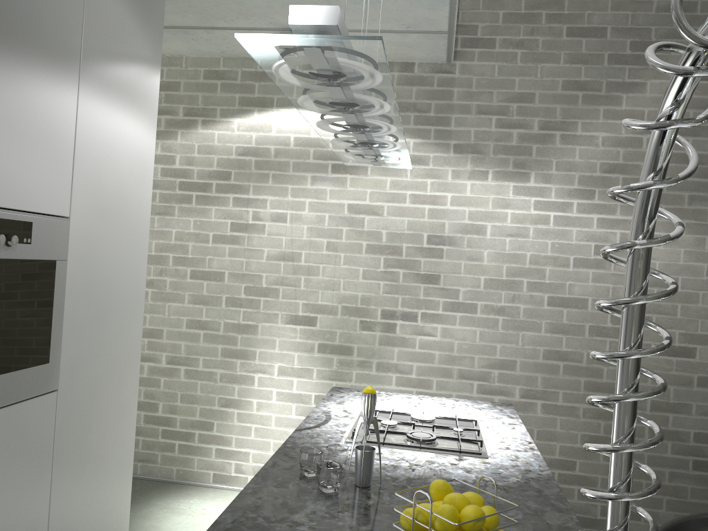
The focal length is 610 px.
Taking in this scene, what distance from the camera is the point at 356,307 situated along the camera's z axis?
4142 mm

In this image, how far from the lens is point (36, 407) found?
2.35 metres

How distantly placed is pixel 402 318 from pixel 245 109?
1.80m

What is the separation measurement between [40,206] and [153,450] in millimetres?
2550

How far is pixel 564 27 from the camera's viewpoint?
398 cm

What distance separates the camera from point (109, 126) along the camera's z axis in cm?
273

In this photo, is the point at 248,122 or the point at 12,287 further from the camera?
the point at 248,122

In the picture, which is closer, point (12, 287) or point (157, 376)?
point (12, 287)

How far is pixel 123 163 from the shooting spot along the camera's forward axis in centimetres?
287

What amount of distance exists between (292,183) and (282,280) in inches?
26.3

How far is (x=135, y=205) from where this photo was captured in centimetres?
301

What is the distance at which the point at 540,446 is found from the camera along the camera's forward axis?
3.98 meters

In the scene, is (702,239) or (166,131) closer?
(702,239)

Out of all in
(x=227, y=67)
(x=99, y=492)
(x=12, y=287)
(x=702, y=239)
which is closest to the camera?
(x=12, y=287)

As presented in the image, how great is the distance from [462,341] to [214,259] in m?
1.79

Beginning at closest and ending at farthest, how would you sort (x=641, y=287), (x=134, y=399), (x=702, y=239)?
(x=641, y=287) → (x=134, y=399) → (x=702, y=239)

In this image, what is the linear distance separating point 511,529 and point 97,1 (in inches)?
99.4

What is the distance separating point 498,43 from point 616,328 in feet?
6.59

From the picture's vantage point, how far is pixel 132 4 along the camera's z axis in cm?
285

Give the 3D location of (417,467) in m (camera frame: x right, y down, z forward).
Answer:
(0.20, 0.64, 1.96)

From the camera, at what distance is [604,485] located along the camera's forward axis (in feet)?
12.9

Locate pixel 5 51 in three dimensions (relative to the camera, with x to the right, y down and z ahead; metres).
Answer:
(-1.17, -0.72, 2.06)

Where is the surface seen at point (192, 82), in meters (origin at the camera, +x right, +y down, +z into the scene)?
(-1.13, -1.29, 4.31)
